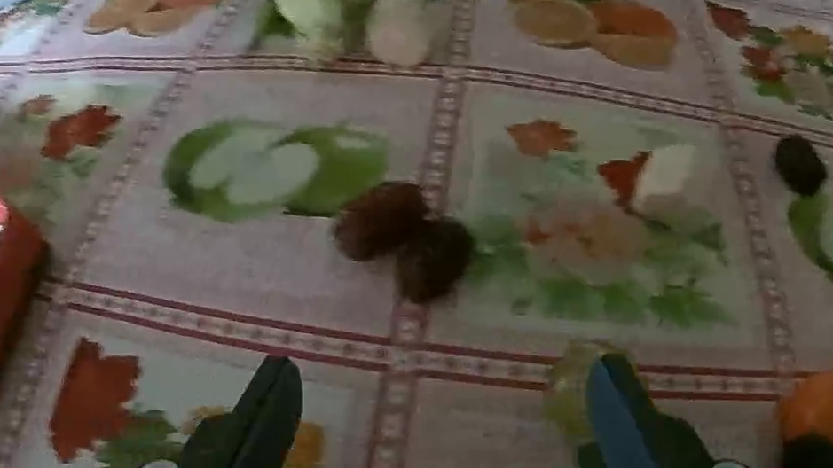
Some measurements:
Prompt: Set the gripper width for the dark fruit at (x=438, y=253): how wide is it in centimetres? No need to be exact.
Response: 2cm.

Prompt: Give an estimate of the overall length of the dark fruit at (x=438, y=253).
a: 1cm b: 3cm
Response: b

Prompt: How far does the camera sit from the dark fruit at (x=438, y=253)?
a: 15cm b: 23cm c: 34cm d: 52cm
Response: a

